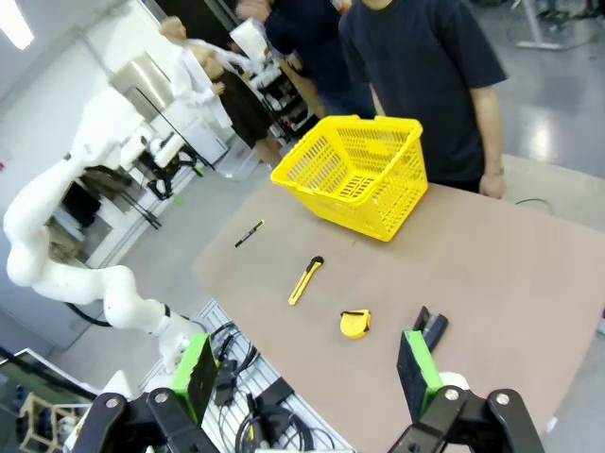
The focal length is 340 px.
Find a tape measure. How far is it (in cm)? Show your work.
Location: (356, 324)
Opposite edges: (339, 324), (370, 324)
Span in pixels = 370 - 339 = 31 px
True span ≈ 6.5 cm
Depth = focal length * true span / span in pixels = 340 * 6.5 / 31 = 71.3 cm
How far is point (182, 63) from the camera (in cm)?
215.9
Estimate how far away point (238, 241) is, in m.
1.159
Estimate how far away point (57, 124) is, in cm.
330.0
